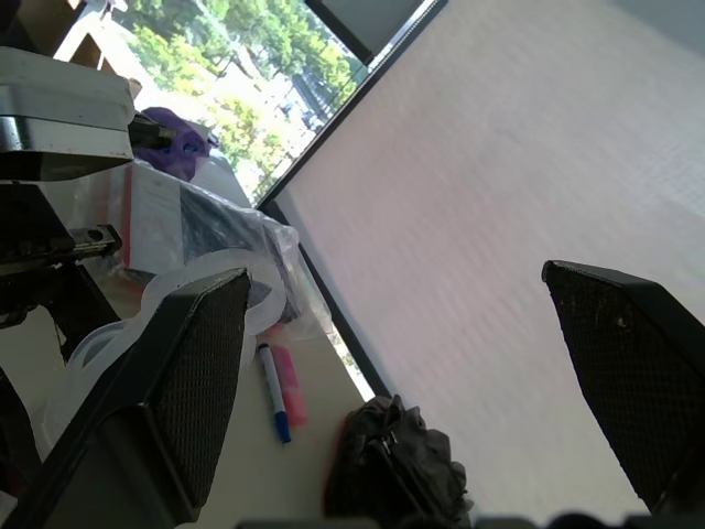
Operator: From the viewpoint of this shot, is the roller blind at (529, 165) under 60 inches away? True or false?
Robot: true
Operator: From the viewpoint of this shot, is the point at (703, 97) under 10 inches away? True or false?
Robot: false
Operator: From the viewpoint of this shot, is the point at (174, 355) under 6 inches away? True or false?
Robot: true
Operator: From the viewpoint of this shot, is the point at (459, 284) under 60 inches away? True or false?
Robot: true
